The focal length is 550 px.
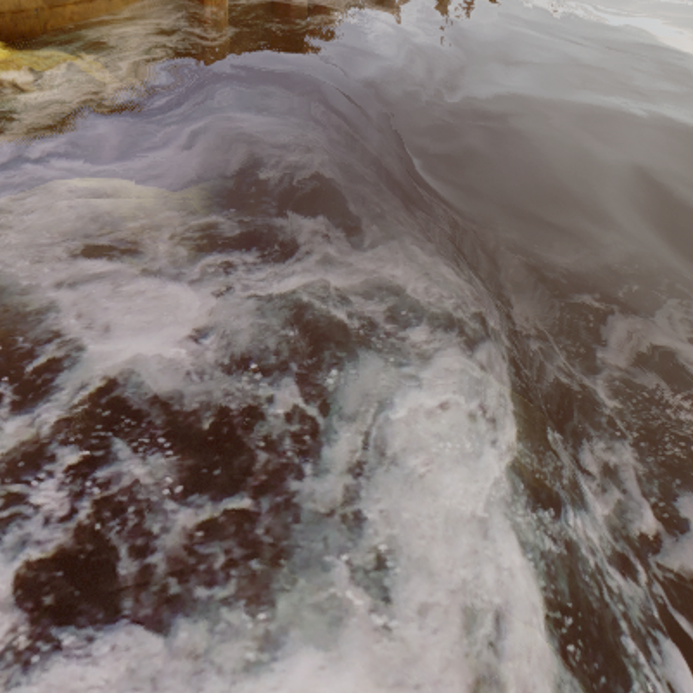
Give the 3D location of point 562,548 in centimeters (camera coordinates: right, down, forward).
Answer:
(84, 79, 239)

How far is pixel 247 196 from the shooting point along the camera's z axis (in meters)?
4.95

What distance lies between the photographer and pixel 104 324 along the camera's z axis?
2.78 meters

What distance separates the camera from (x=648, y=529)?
286 centimetres

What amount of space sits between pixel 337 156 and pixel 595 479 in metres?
4.06

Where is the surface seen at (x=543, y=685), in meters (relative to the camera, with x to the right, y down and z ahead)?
(0.59, 1.04, 1.90)

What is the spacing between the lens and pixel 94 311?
282 cm

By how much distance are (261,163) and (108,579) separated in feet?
14.2

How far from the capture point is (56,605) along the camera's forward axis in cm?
211

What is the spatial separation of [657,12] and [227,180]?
12809 mm

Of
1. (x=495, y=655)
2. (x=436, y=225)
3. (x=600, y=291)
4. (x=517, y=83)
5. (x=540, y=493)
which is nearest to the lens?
(x=495, y=655)

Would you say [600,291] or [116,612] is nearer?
[116,612]

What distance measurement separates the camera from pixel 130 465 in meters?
2.51

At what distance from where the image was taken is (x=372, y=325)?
376cm

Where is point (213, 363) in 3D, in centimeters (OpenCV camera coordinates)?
(-73, 9, 296)

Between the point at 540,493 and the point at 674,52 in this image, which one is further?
the point at 674,52

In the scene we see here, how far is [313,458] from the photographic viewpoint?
2566mm

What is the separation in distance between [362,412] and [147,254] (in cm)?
158

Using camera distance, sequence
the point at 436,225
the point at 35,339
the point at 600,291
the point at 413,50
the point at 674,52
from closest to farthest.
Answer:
1. the point at 35,339
2. the point at 600,291
3. the point at 436,225
4. the point at 413,50
5. the point at 674,52

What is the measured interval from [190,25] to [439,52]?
4435mm

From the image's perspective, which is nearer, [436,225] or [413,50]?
[436,225]

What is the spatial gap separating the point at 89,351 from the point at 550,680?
2303mm

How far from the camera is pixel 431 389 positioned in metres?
3.02
